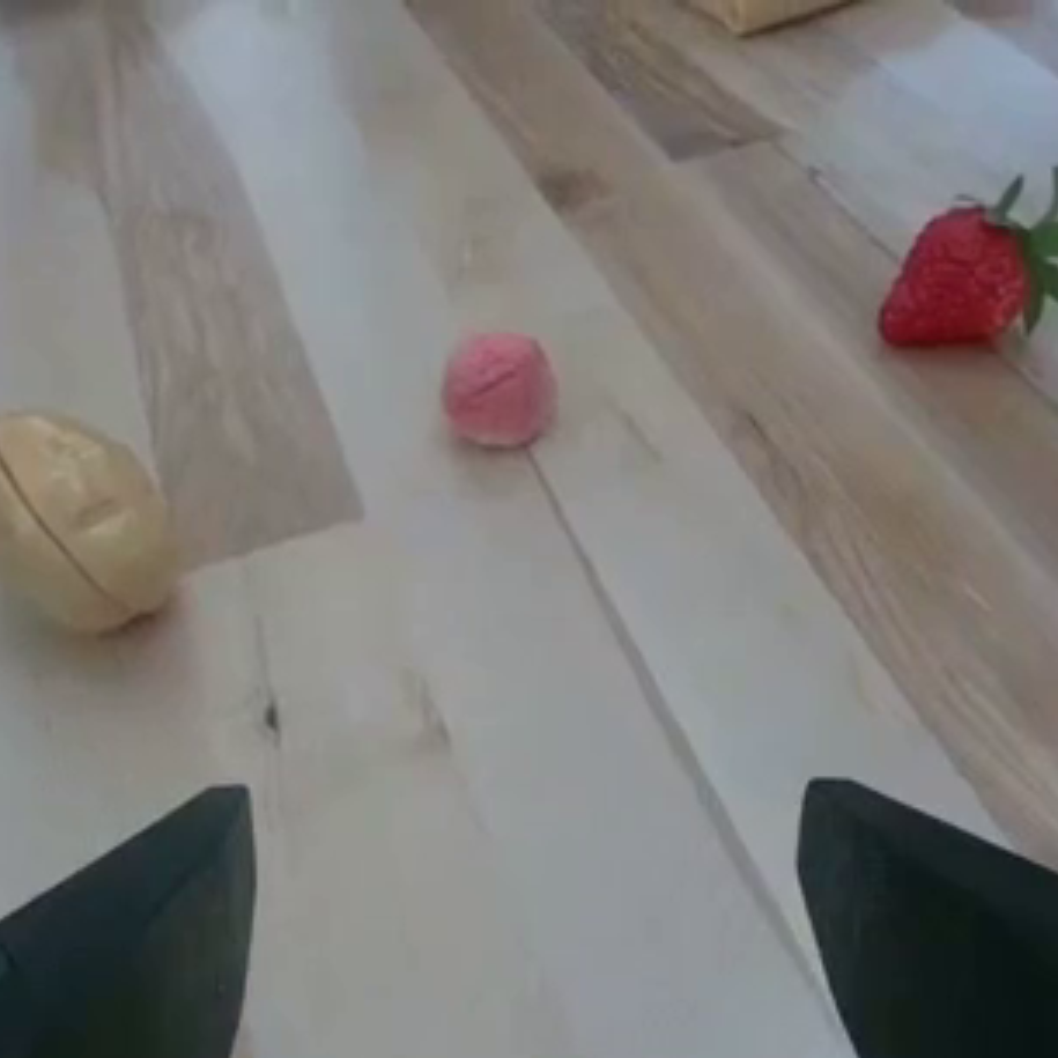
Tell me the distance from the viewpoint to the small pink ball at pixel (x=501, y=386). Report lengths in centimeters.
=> 27.1 cm
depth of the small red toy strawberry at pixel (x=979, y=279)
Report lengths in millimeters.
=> 270 mm
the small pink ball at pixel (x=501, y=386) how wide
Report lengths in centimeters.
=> 2.7 cm
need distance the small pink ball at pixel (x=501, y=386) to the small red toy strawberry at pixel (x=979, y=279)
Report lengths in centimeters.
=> 11.9 cm
